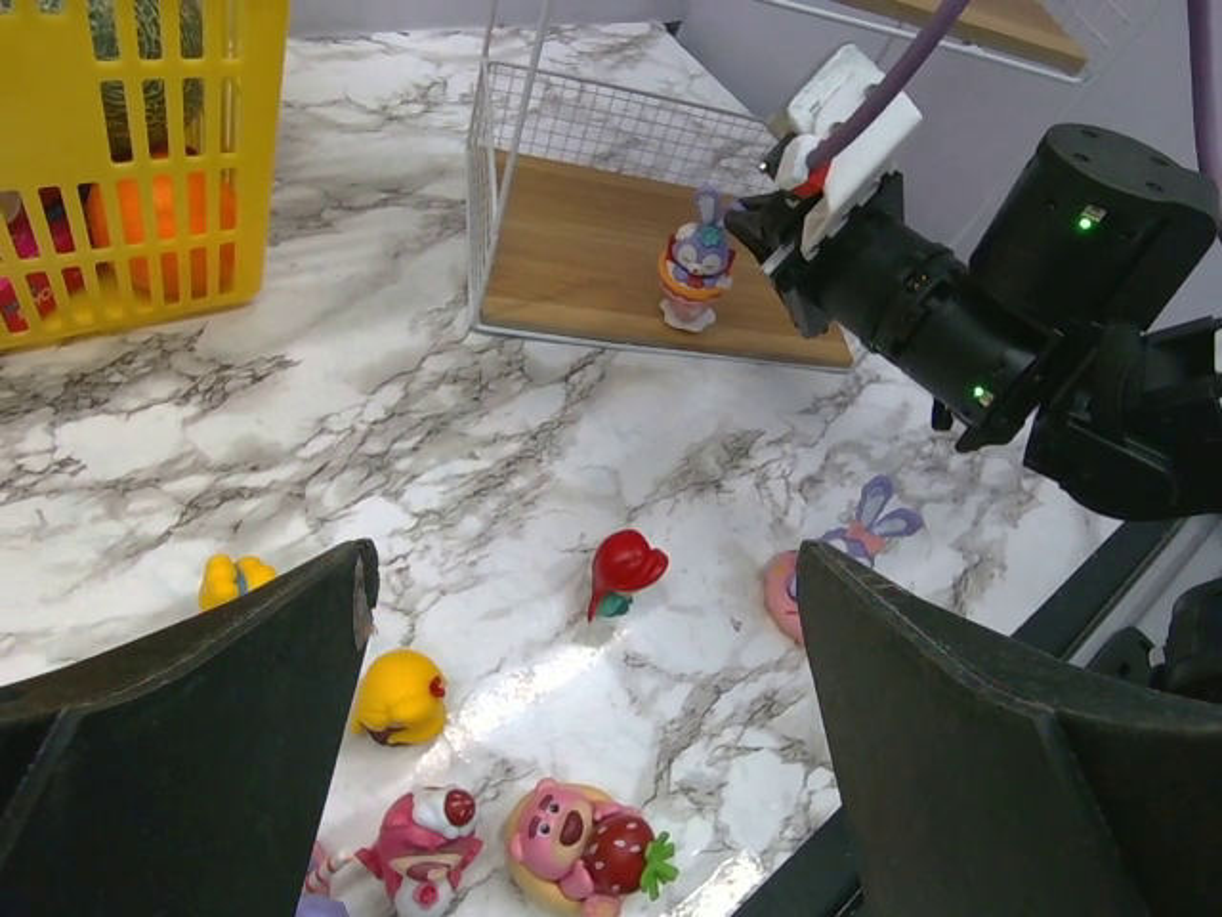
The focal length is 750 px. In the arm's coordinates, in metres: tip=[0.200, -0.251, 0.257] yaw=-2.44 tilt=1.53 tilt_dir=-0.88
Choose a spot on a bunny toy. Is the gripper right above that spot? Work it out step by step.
Bunny toy: at (697, 258)
Spot straight below the gripper: (454, 787)
Offset right in the picture ≈ 0.111 m
Offset up in the picture ≈ 0.331 m
Picture right, in the arm's axes = (cos(yaw), sin(yaw)) = (cos(-2.44), sin(-2.44)) = (-0.764, -0.645)
Picture up, in the arm's axes = (-sin(yaw), cos(yaw)) = (0.645, -0.764)
Move = offset right · picture right + offset up · picture up = 0.111 · (-0.764, -0.645) + 0.331 · (0.645, -0.764) = (0.129, -0.324) m
New position = tip + move = (0.200, -0.251) + (0.129, -0.324) = (0.329, -0.575) m
Distance to move = √(0.129² + (-0.324)²) = 0.349 m
Lined up (within 0.02 m)? 0.349 ≥ 0.02, so no
